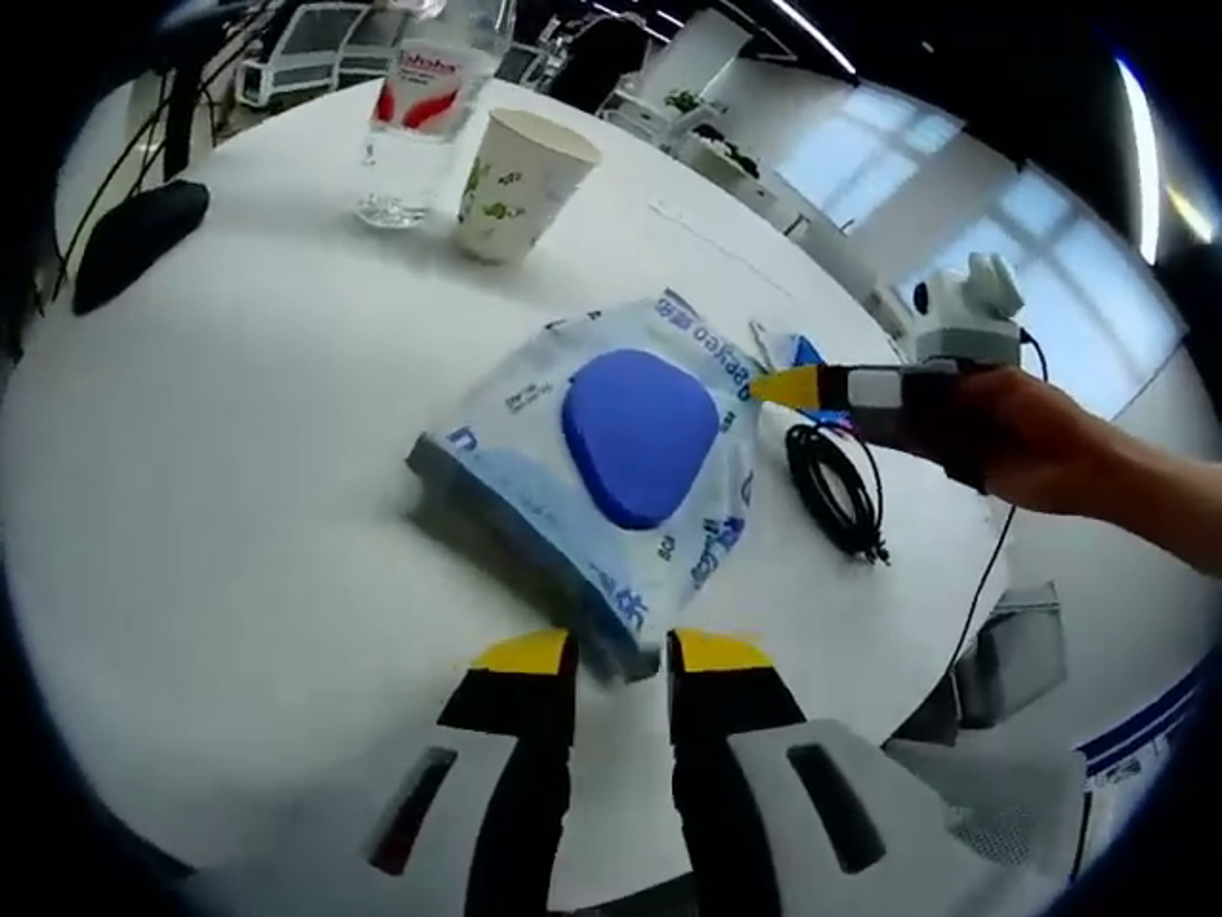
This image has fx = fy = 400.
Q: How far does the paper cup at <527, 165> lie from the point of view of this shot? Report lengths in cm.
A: 15.2 centimetres.
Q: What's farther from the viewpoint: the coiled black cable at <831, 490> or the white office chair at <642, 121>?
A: The white office chair.
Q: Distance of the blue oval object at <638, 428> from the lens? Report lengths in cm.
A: 17.4 centimetres.
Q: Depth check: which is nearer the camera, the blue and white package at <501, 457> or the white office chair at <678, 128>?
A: The blue and white package.
